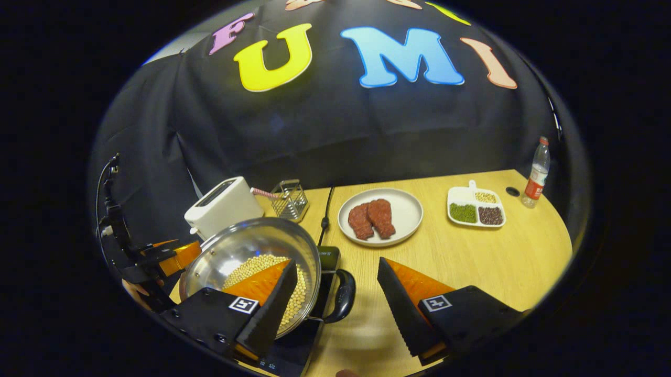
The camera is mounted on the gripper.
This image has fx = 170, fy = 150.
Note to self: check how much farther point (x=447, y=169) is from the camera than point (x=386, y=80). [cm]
Seen from the camera, point (x=447, y=169) lies further off than point (x=386, y=80) by about 11.9 cm.
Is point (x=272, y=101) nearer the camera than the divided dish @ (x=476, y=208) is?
no
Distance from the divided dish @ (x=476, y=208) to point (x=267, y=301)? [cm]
Point (x=267, y=301) and the divided dish @ (x=476, y=208) sit about 46.1 cm from each other.
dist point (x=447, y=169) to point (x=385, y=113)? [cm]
Measured in 3D, the distance from point (x=447, y=169) to point (x=385, y=113) is 31.1 cm.
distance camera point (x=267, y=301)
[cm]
Point (x=267, y=301) sits 7.3 cm from the camera.
